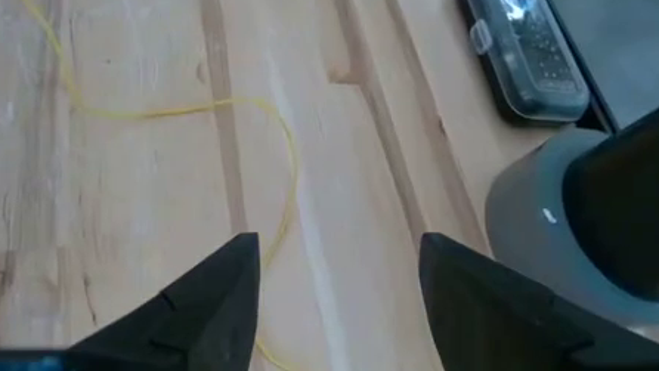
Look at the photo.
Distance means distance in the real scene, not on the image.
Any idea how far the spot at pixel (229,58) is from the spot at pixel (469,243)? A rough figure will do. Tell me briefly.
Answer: My estimate is 8 inches.
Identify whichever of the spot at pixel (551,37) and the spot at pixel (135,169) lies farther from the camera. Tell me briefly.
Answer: The spot at pixel (551,37), by depth.
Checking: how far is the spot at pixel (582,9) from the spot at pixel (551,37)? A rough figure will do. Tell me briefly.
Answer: Around 71 inches.
